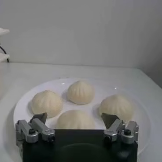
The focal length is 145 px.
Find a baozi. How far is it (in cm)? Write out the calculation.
Pixel: (80, 92)
Edges: (66, 92), (94, 92)
Span in the image = 94 - 66 = 28 px
Physical span: about 7.7 cm
Distance = focal length * physical span / span in the image = 145 * 7.7 / 28 = 39.9 cm
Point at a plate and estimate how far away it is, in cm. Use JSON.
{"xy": [23, 102], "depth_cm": 36.0}
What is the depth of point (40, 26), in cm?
61.0
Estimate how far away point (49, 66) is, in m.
0.658
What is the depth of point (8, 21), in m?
0.612
